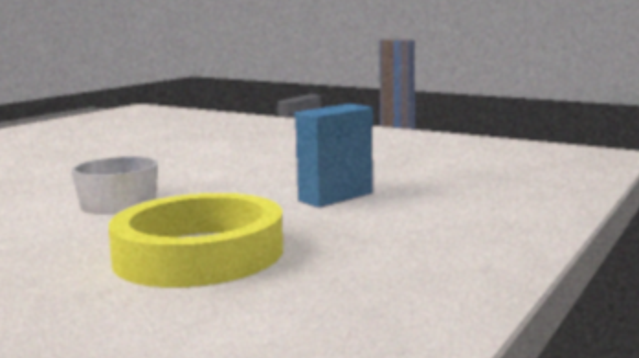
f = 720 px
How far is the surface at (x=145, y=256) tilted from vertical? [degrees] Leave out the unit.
0
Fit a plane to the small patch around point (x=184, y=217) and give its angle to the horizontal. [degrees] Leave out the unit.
90
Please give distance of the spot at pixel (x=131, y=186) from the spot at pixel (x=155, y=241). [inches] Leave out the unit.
5.5
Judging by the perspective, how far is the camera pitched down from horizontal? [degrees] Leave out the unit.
15
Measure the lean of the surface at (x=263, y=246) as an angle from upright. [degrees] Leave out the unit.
0
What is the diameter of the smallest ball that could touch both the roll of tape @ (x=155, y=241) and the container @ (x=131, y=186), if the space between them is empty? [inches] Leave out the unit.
2.3
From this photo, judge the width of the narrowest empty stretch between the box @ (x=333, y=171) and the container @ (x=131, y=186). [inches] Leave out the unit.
4.0
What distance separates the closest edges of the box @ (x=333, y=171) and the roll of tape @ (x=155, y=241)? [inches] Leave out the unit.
2.3
